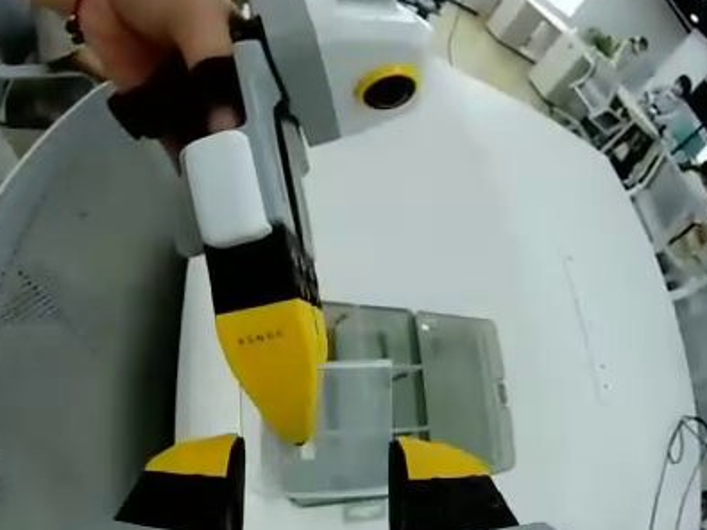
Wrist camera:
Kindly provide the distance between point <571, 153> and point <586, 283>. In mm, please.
470 mm

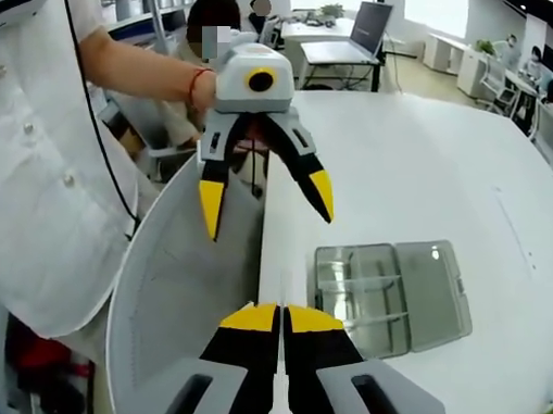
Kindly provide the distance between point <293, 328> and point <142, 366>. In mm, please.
184 mm

